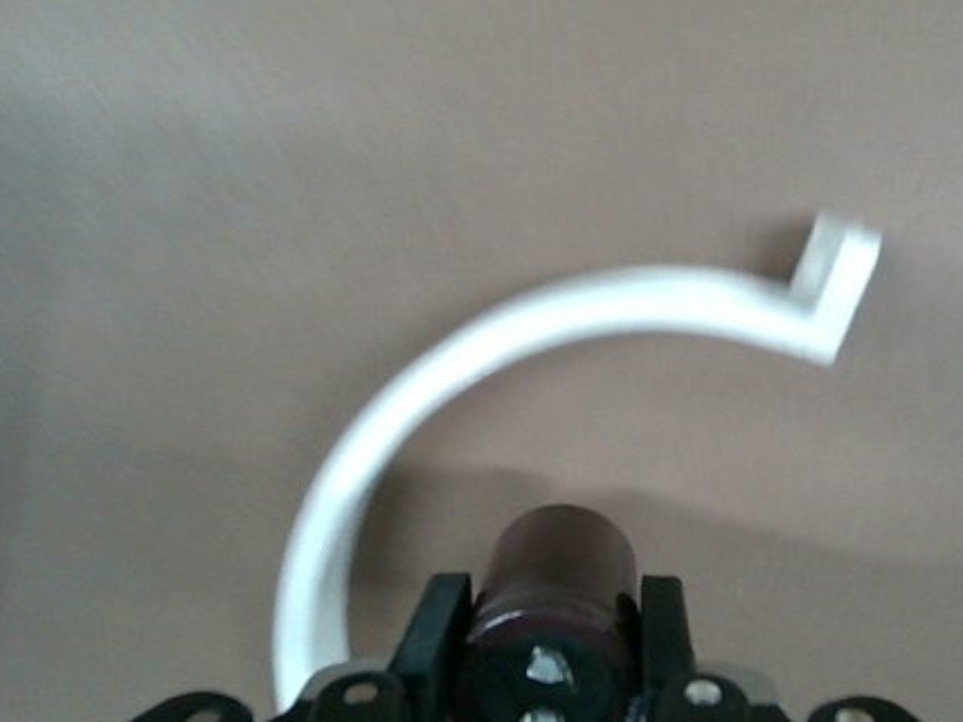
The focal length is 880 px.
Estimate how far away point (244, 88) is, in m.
0.182
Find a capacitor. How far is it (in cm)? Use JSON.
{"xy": [547, 678], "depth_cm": 13.1}
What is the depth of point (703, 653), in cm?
19.9
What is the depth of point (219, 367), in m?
0.190
